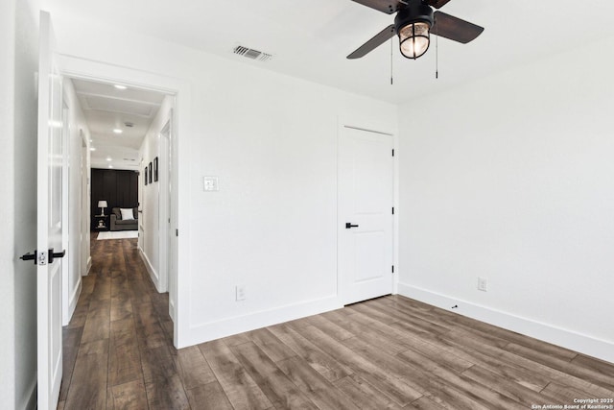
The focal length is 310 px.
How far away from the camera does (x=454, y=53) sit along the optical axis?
105 inches

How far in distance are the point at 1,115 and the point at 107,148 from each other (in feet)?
23.9

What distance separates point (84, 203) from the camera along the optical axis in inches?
188

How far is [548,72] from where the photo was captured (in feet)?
8.91

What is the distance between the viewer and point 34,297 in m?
1.90

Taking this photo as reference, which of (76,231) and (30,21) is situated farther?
(76,231)

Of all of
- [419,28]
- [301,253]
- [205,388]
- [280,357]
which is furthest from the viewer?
[301,253]

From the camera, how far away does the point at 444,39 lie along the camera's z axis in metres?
2.46

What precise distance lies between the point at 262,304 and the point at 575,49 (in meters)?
3.50

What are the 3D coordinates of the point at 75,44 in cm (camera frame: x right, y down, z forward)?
(-164, -113, 219)

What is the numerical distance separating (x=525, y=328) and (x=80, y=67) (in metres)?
4.24

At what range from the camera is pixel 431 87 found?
3457 millimetres

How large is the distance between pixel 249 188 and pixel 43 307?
1736mm

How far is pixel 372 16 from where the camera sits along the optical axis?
6.97ft

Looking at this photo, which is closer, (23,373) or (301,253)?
(23,373)

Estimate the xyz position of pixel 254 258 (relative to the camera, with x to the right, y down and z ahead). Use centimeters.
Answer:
(-50, 51, 296)

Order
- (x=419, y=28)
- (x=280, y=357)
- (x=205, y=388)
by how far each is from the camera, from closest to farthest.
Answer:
1. (x=419, y=28)
2. (x=205, y=388)
3. (x=280, y=357)

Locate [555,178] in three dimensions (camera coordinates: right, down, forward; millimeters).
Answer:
(2152, -232, 2678)

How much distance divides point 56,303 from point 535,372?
3.24 meters

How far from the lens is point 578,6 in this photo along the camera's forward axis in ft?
6.59

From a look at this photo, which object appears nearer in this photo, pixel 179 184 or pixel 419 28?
pixel 419 28

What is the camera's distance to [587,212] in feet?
8.22

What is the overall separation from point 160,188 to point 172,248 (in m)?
1.35
